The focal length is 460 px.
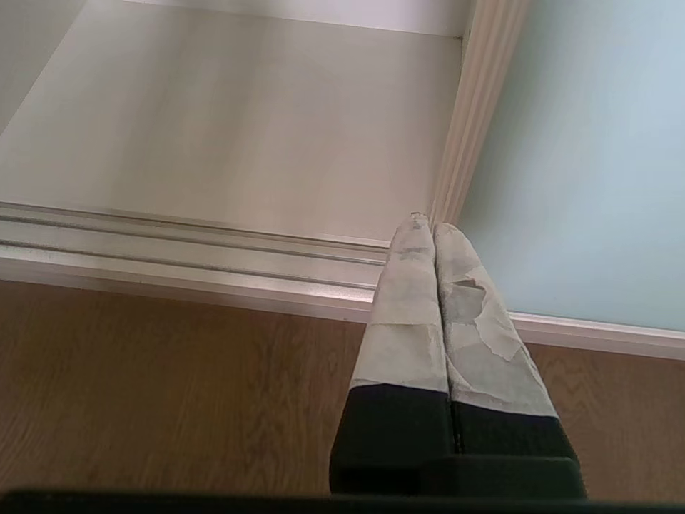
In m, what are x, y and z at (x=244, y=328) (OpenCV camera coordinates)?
(-0.149, 0.110, 0.727)

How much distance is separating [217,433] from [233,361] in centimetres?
10.3

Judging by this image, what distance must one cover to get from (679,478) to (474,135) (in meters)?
0.628

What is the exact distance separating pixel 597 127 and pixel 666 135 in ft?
0.157

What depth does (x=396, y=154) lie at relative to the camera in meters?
0.761

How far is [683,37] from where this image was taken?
0.739 feet

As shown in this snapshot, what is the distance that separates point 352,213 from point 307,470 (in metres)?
0.377

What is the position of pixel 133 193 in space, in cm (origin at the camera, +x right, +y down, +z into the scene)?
(-32.6, -10.1, 75.6)

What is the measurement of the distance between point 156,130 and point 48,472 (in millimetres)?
531

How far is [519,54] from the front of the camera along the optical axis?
9.88 inches

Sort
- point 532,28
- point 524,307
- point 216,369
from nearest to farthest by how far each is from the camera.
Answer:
point 532,28, point 524,307, point 216,369

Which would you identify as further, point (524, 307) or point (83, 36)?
point (83, 36)

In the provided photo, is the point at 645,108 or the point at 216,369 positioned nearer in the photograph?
the point at 645,108

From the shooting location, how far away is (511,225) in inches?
16.51

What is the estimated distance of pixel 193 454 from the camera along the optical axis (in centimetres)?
65.2

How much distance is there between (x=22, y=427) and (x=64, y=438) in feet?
0.208

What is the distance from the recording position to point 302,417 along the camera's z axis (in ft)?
2.183

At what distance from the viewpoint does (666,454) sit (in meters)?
0.616

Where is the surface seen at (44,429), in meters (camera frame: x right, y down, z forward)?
(-0.413, 0.241, 0.676)

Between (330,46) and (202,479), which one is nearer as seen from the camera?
(202,479)

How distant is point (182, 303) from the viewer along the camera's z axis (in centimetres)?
74.9

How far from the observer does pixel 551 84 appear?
26.7cm

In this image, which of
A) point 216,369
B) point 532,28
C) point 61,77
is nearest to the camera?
point 532,28
